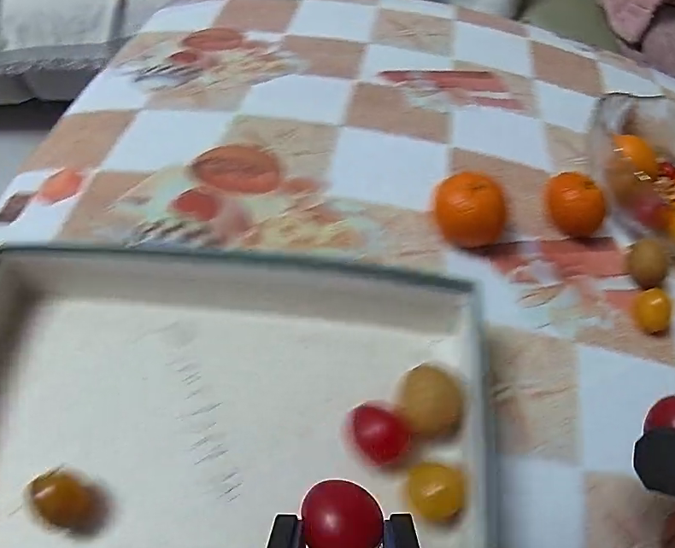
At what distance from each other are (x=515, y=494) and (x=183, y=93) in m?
0.315

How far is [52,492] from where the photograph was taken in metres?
0.149

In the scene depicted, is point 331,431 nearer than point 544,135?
Yes

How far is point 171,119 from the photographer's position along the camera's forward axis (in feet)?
1.044

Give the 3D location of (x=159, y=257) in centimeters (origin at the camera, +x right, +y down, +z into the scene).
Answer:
(-7.1, -0.9, 20.4)

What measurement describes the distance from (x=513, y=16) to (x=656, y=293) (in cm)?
60.9

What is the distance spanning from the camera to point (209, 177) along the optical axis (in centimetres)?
28.3

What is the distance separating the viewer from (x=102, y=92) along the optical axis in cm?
34.3

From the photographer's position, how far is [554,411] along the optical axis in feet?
0.682

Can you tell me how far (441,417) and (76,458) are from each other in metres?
0.140

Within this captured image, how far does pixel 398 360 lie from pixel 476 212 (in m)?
0.082

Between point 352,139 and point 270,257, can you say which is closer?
point 270,257

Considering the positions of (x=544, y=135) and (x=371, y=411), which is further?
(x=544, y=135)

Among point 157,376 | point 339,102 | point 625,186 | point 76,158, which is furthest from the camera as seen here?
point 339,102

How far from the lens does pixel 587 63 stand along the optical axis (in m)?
0.413

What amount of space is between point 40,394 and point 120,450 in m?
0.048

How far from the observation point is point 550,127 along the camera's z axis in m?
0.347

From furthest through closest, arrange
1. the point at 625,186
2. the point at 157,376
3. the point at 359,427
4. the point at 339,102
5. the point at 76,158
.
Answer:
1. the point at 339,102
2. the point at 76,158
3. the point at 625,186
4. the point at 157,376
5. the point at 359,427

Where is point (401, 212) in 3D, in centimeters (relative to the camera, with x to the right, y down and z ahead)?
(3.3, -3.3, 27.5)

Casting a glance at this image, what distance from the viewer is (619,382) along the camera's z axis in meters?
0.220

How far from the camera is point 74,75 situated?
97.6cm

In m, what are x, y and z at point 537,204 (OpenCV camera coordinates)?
(0.115, -0.044, 0.291)

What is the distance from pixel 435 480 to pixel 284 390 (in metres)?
0.070
